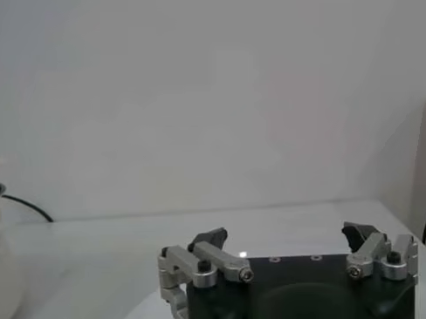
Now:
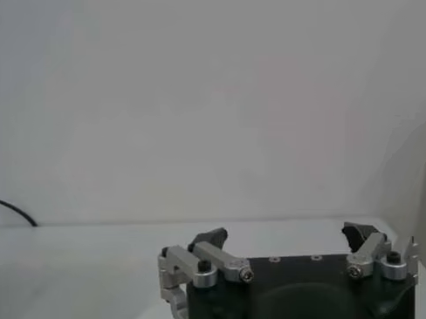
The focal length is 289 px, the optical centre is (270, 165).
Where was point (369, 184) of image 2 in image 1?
[365, 168]
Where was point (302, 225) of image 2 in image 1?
[304, 209]
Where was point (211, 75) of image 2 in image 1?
[213, 71]
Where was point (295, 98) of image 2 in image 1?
[293, 91]
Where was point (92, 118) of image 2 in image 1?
[102, 117]
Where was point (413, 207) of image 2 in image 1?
[406, 188]
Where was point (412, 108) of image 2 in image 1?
[402, 95]
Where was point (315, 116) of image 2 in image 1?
[312, 106]
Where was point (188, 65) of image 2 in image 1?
[191, 63]
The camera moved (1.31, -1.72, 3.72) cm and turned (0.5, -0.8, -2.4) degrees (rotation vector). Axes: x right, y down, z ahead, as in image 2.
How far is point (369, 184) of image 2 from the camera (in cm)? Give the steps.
Same point in image 1: (365, 168)
Lens distortion: small
Corrected for the turn = (365, 168) rotated by (-0.5, 0.8, 2.4) degrees = (369, 175)
Parallax in y = 175 − 184 = -9 px, too small to triangulate
Depth by eye ≈ 58.2 cm
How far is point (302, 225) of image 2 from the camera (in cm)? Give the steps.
Same point in image 1: (304, 209)
Lens distortion: small
Corrected for the turn = (304, 209) rotated by (-0.5, 0.8, 2.4) degrees = (306, 213)
Parallax in y = 213 − 225 = -12 px
Pixels from centre = 213 − 165 = 48 px
Depth = (focal length × move down − pixels from centre × move ahead) ÷ parallax = (289 × (-1.72) − 48 × 3.72) ÷ (-12) = (-497.08 − 178.56) ÷ (-12) = -675.64 ÷ (-12) = 56.3 cm
